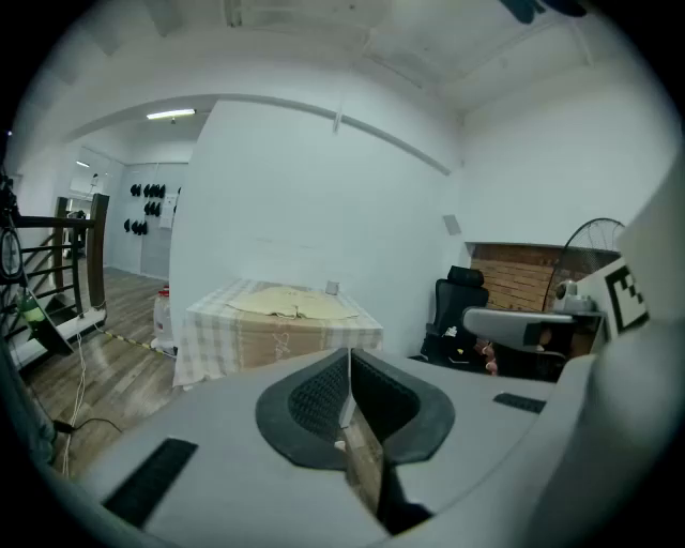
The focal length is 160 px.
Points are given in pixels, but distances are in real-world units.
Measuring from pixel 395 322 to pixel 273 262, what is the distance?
1179mm

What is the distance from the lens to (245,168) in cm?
90.4

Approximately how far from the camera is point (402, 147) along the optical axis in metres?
1.212

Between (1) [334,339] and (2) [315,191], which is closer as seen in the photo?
(1) [334,339]

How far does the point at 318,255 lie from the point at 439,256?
1206 mm

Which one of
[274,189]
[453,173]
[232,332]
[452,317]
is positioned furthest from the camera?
[453,173]

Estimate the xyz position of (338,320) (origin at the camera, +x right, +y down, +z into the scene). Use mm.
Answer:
(-30, 211, 687)

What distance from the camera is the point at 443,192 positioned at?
1424mm

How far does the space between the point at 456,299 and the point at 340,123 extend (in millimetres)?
1824

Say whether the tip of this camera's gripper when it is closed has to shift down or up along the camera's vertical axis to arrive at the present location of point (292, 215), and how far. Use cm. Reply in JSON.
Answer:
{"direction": "up", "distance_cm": 44.7}

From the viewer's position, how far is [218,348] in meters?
0.479

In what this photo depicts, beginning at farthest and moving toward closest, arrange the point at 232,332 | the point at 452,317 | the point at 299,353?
the point at 452,317
the point at 299,353
the point at 232,332

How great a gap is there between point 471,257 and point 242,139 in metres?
2.298

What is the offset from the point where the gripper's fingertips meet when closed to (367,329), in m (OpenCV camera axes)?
(0.086, 0.188, 0.550)

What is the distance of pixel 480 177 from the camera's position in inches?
47.95

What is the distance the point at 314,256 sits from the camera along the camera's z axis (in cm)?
114.3

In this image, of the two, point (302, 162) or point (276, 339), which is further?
point (302, 162)

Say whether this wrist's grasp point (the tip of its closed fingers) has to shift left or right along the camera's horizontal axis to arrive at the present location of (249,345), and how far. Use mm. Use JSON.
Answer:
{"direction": "left", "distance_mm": 360}

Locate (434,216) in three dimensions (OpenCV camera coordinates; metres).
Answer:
(0.865, -0.545, 1.422)

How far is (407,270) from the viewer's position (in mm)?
1405

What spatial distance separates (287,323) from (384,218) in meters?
1.086

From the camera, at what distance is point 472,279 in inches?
49.45

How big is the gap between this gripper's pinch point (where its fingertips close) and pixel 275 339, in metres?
0.545

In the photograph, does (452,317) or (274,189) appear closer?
(274,189)

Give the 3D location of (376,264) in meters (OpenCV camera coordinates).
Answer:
(0.250, -0.061, 1.302)

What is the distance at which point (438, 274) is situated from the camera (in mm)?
1537

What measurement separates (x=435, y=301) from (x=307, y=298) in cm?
136.9
